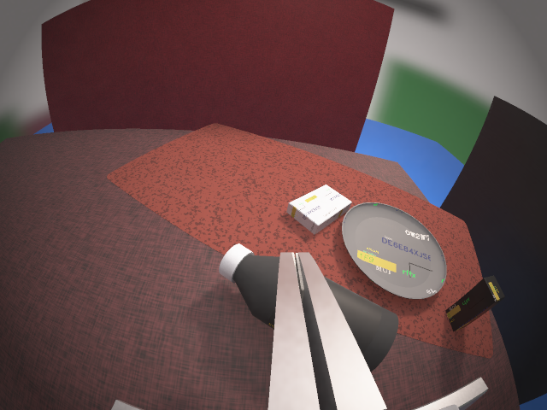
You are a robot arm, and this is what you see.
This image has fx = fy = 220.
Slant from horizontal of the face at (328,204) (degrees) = 0
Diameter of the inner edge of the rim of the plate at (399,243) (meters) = 0.154
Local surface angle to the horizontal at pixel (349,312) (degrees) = 5
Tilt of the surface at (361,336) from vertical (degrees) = 61
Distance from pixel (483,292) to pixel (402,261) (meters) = 0.108
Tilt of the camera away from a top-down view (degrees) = 51
